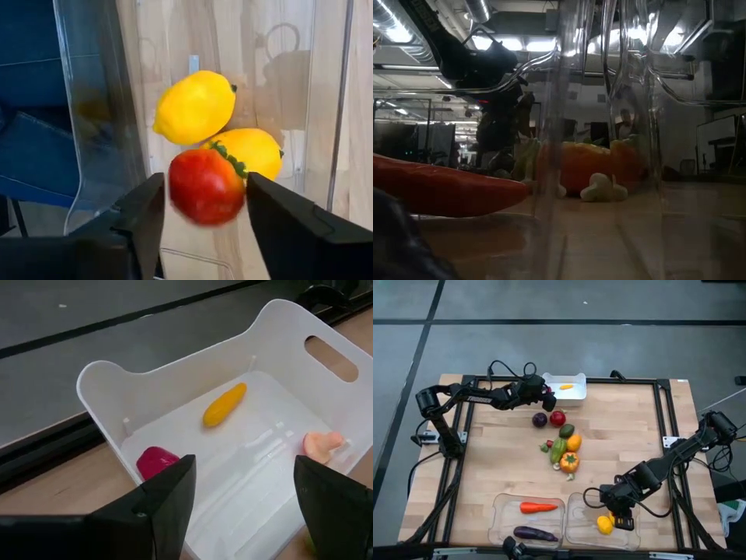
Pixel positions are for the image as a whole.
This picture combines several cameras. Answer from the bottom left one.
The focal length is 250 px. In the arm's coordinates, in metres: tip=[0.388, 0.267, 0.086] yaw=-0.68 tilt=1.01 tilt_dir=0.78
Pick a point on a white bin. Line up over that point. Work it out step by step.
White bin: at (362, 382)
Where the gripper would land: (216, 525)
Offset right in the image ≈ 0.113 m
Offset up in the image ≈ 0.104 m
Image right, in the arm's axes = (cos(yaw), sin(yaw)) = (cos(-0.68), sin(-0.68)) = (0.778, -0.629)
Image up, in the arm's axes = (-sin(yaw), cos(yaw)) = (0.629, 0.778)
Move = offset right × image right + offset up × image up = 0.113 × (0.778, -0.629) + 0.104 × (0.629, 0.778) = (0.153, 0.010) m
New position = tip + move = (0.388, 0.267) + (0.153, 0.010) = (0.541, 0.277) m
Length of the move = √(0.153² + 0.010²) = 0.153 m
Lined up before moving (within 0.02 m)? 0.153 ≥ 0.02, so no
